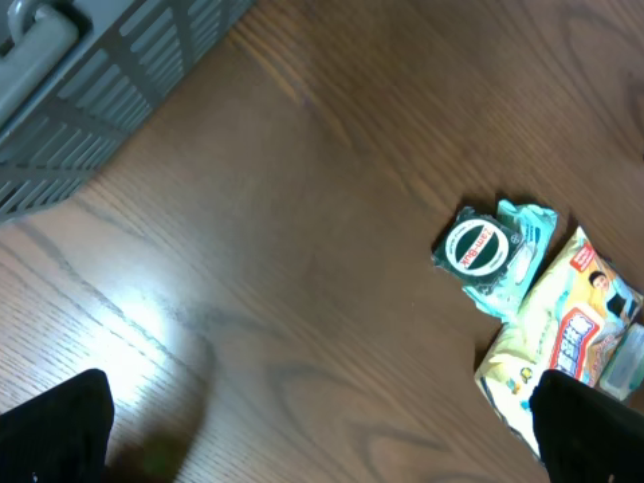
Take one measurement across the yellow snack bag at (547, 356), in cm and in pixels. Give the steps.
Actual size ~ 18.8 cm
Opposite edges: (502, 417), (614, 269)
Size in the image = sqrt((614 - 502)**2 + (417 - 269)**2) = 186 px
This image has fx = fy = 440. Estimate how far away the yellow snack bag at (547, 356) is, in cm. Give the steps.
Distance = focal length * actual size / size in the image = 440 * 18.8 / 186 = 44.5 cm
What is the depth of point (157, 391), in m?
0.407
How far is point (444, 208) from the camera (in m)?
0.437
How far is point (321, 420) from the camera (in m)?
0.438
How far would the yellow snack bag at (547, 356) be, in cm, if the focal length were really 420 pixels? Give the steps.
Distance = focal length * actual size / size in the image = 420 * 18.8 / 186 = 42.5 cm
